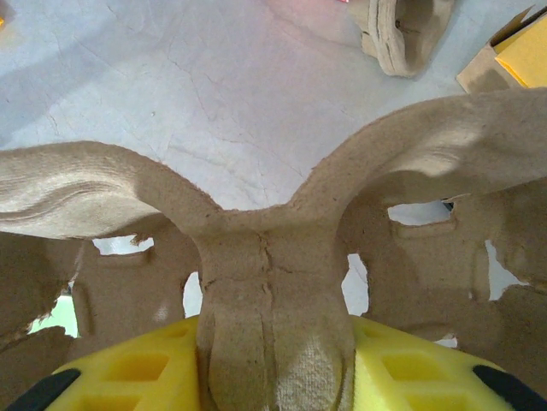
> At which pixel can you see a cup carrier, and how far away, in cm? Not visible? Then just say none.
column 273, row 257, 7.1 centimeters
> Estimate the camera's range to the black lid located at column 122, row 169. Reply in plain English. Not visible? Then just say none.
none
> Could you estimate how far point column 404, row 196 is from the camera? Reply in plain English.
In this image, the depth of point column 404, row 196 is roughly 9.6 centimeters.
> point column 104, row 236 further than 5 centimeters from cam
yes
